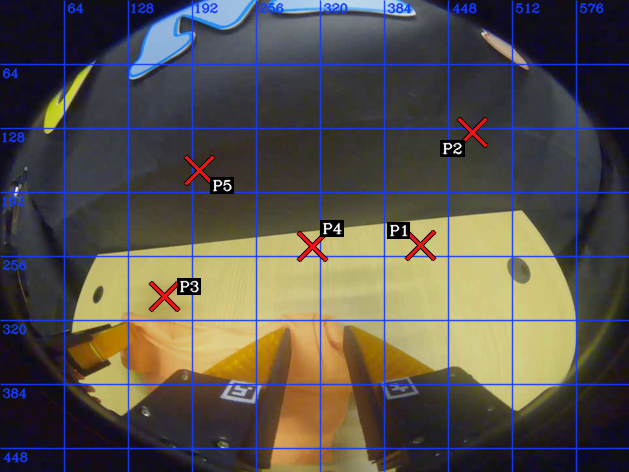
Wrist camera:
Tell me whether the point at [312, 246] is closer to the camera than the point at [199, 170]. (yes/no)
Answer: no
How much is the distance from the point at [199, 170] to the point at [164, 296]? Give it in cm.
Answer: about 25.1 centimeters
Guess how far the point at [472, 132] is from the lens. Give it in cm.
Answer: about 20.4 centimeters
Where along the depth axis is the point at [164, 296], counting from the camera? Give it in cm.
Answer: about 28.8 centimeters
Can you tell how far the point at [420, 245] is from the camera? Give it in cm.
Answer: about 31.0 centimeters
